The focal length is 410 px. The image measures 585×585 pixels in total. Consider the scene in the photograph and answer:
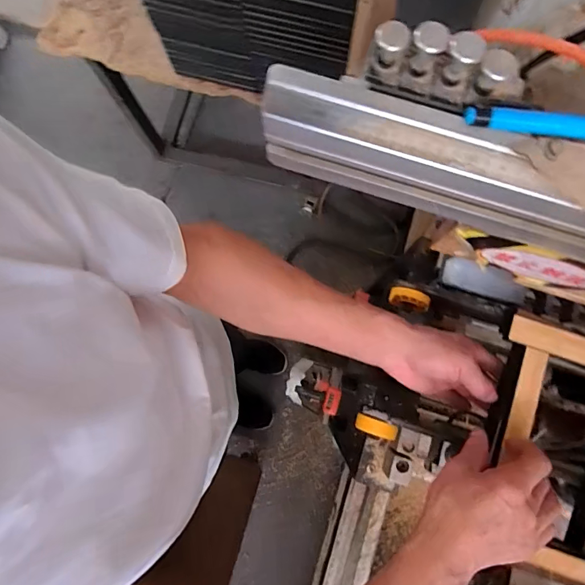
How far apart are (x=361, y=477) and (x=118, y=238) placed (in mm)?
425

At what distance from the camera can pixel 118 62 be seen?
945mm

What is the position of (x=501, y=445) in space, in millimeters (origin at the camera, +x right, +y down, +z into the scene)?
(212, 154, 418)

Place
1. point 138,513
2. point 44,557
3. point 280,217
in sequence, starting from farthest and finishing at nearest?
1. point 280,217
2. point 138,513
3. point 44,557

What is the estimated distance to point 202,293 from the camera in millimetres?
403

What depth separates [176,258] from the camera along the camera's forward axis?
33.8 centimetres

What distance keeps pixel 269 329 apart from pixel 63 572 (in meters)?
0.259

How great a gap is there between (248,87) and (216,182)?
0.738 m

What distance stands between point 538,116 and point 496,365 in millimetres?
302

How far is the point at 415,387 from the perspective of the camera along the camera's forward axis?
458 millimetres

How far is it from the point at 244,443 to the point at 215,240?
1.203 metres

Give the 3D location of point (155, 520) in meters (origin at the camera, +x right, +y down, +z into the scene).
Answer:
(-0.103, 0.171, 0.319)

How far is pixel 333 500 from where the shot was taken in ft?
4.635

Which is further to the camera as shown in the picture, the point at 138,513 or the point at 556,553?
the point at 556,553

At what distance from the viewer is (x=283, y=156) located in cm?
31.5

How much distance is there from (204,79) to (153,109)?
733mm

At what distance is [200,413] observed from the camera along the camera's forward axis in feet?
1.410

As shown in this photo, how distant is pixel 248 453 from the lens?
4.756 ft

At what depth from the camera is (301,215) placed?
5.305 feet

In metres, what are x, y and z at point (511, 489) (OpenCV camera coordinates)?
(0.186, 0.166, 0.350)

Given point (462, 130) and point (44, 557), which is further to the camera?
point (462, 130)

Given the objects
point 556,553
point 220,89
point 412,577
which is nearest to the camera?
point 412,577

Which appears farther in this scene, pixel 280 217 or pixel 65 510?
pixel 280 217
